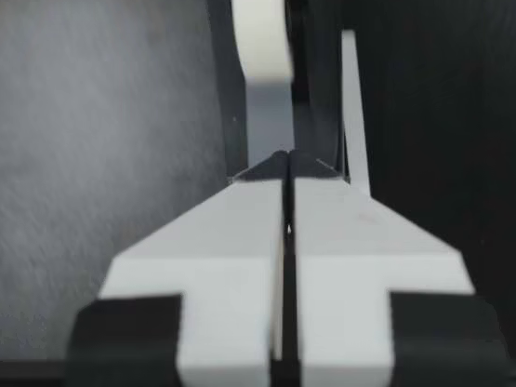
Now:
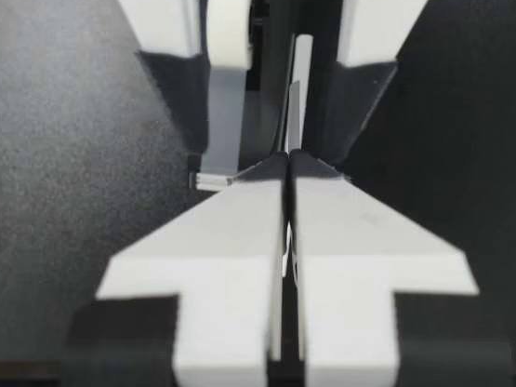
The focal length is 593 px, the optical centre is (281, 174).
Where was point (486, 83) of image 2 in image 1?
out of view
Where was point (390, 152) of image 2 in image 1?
[475, 150]
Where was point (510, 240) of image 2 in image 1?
out of view
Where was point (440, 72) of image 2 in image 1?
[514, 39]
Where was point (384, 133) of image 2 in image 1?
[462, 129]
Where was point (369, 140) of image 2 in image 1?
[445, 142]
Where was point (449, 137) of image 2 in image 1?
out of view
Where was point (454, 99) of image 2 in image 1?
out of view
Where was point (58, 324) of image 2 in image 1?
out of view
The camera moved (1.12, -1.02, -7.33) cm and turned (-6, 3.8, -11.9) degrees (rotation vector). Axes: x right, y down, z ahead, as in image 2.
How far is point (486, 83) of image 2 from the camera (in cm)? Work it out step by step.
Match in image 1: out of view, so can't triangulate
Depth ≈ 35.3 cm
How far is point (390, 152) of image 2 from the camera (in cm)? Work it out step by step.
Match in image 1: (475, 150)
Lens distortion: small
Corrected for the turn = (475, 150) rotated by (6, -3.8, 11.9) degrees = (441, 125)
Parallax in x = 441 - 390 = 51 px
Pixels from centre = 441 - 281 = 160 px
Depth = (focal length × move right - pixels from centre × move ahead) / parallax = (593 × 1.12 - 160 × (-7.33)) / 51 = (664.16 - (-1172.8)) / 51 = 1836.96 / 51 = 36.0 cm
